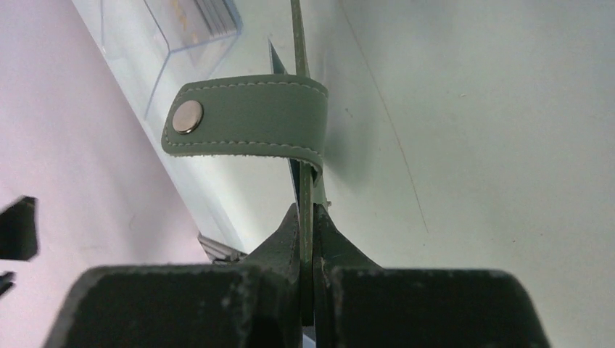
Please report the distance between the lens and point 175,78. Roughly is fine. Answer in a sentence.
Point 175,78 sits 40 cm from the camera.
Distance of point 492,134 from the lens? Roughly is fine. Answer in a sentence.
Measured from the camera, point 492,134 is 14 cm away.
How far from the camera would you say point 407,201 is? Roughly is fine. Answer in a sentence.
From the lens, point 407,201 is about 20 cm away.
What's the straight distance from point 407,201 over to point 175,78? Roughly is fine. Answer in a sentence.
The distance of point 407,201 from point 175,78 is about 34 cm.
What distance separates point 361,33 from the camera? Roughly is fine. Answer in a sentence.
Looking through the camera, point 361,33 is about 17 cm away.
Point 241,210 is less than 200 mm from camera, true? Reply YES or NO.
NO.
